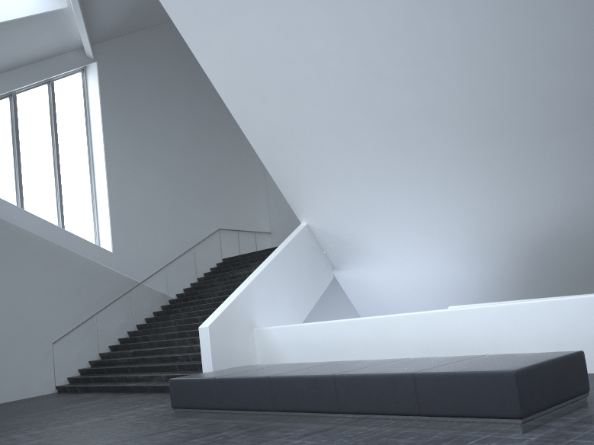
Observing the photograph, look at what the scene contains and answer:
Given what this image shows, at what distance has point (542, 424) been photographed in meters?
6.24

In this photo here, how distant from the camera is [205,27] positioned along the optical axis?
1358 cm

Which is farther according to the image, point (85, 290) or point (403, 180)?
point (85, 290)

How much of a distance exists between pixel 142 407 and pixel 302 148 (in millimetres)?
6628

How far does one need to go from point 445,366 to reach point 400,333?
4.70m

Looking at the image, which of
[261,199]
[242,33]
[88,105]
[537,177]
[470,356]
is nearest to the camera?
[470,356]

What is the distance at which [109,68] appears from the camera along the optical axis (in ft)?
70.3

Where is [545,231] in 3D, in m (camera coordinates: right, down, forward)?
(4.84, 0.17, 12.92)

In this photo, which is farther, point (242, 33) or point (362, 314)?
point (362, 314)

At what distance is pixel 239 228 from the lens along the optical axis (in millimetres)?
25893

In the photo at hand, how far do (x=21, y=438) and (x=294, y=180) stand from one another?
9008mm

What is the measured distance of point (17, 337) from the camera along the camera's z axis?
1712 cm

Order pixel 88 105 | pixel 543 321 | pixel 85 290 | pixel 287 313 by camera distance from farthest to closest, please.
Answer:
pixel 88 105, pixel 85 290, pixel 287 313, pixel 543 321

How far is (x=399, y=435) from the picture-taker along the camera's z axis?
660 centimetres

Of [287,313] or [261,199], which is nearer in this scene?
[287,313]

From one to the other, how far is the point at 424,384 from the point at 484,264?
8.98 metres

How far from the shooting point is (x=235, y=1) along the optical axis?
488 inches

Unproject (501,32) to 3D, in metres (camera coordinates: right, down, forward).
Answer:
(2.94, -2.74, 9.65)

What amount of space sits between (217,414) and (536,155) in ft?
22.0

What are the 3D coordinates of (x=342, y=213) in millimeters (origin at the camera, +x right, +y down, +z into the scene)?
(1150, -219, 16913)

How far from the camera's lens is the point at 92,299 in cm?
1932

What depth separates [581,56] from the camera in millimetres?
9221

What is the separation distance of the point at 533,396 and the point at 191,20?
10317 millimetres
